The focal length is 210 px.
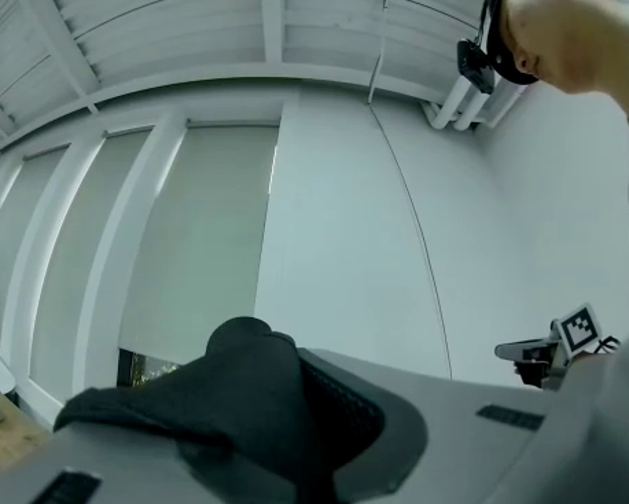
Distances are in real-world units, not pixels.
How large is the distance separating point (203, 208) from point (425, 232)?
121.0 cm

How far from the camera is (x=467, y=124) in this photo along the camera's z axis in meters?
1.163

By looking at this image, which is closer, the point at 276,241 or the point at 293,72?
the point at 276,241

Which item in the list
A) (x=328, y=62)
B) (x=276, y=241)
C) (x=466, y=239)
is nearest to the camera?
(x=276, y=241)

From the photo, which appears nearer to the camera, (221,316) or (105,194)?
(221,316)

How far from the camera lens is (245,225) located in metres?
1.084

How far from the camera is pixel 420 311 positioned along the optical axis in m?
0.847

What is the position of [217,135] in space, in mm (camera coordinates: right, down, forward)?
(-701, -873, 1306)

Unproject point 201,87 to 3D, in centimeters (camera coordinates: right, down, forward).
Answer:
(-86.2, -131.5, 122.0)

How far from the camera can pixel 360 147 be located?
112.5cm

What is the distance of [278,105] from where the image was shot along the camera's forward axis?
1.256 metres

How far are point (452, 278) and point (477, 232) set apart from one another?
352mm

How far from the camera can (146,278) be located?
3.031 feet

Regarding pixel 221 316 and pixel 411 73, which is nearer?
pixel 221 316

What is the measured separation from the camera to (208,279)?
38.05 inches

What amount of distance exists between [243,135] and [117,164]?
3.509 feet

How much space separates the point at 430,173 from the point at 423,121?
1.769 ft

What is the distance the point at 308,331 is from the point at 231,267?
51.3 centimetres

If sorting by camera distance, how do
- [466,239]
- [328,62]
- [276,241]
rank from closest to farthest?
1. [276,241]
2. [466,239]
3. [328,62]

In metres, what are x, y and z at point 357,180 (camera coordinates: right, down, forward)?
(0.228, -0.367, 1.037)

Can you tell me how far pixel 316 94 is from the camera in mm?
1290

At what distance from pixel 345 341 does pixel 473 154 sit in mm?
1548

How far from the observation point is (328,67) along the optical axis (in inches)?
42.98
